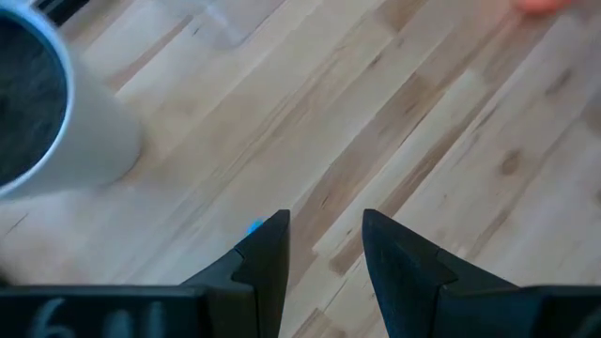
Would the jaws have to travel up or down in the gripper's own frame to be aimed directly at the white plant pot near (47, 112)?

up

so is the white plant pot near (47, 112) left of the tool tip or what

yes

